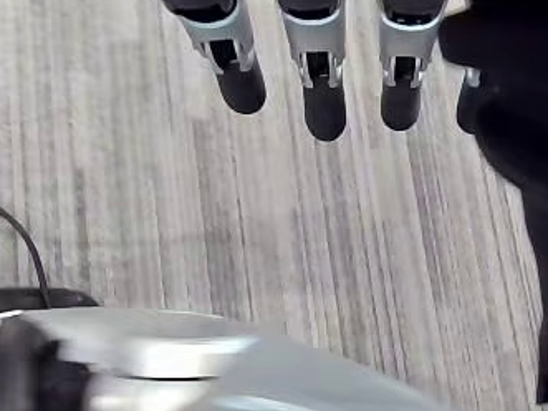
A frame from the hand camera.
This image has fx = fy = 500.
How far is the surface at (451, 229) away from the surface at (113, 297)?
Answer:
Estimated: 40.6 cm.
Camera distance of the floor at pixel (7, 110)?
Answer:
Its depth is about 61.9 cm.
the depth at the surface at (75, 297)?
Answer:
Estimated at 59.4 cm.
